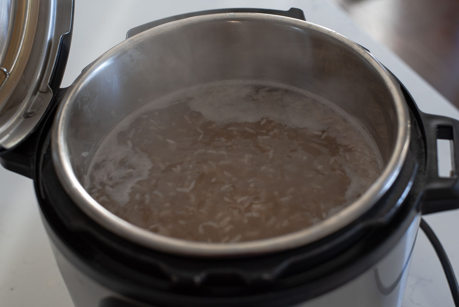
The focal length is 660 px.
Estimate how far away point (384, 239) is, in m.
0.375
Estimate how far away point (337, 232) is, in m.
0.369
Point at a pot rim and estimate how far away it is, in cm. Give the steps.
Location: (227, 247)
Opposite edges: (57, 167), (406, 148)
Apparent span = sqrt((406 - 57)^2 + (167 - 148)^2) = 350 px
Actual span ≈ 20.2 cm
Depth = focal length * actual span / apparent span = 660 * 20.2 / 350 = 38.1 cm
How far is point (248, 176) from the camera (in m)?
0.485
